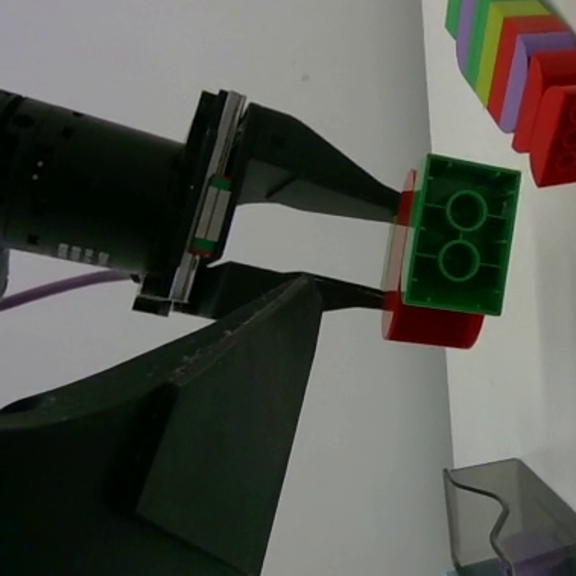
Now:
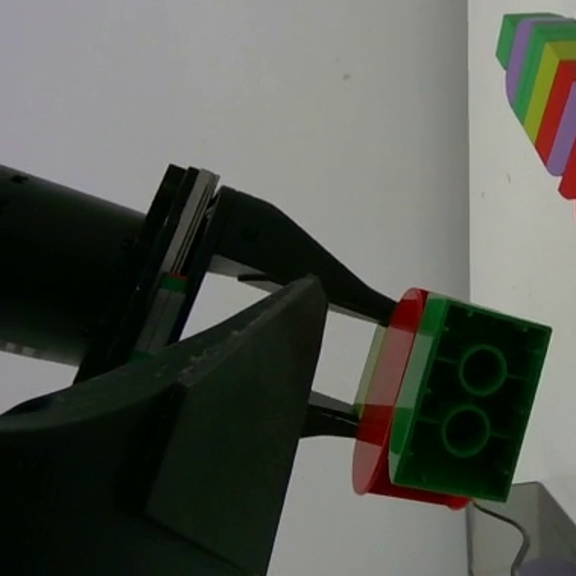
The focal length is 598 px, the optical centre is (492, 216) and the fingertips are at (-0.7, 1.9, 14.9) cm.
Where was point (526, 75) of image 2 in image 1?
[474, 39]
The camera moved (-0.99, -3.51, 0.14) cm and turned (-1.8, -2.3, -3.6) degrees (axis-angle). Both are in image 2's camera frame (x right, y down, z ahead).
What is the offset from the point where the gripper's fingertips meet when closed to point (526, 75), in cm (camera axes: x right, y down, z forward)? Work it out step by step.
In image 1: (474, 39)
Lens distortion: small
With the camera's turn undone = (474, 39) rotated by (1.8, 2.3, 3.6) degrees = (510, 18)
Disparity in y = 18 - 75 = -57 px
Pixels from centre = 18 - 216 = -198 px
Depth = (focal length * move down - pixels from centre * move ahead) / disparity = (598 * (-3.51) - (-198) * 0.14) / (-57) = (-2098.98 - (-27.72)) / (-57) = -2071.26 / (-57) = 36.3 cm
Right of the camera = (x - centre x) * depth / focal length = (526 - 492) * 36.3 / 598 = 2.1 cm
Down from the camera = (y - centre y) * depth / focal length = (75 - 216) * 36.3 / 598 = -8.6 cm
From the fingertips = (right, down, depth) - fingertips = (2.1, -8.6, 36.3) - (-0.7, 1.9, 14.9) = (2.8, -10.5, 21.4) cm
Would the fingertips close on that exact spot? no
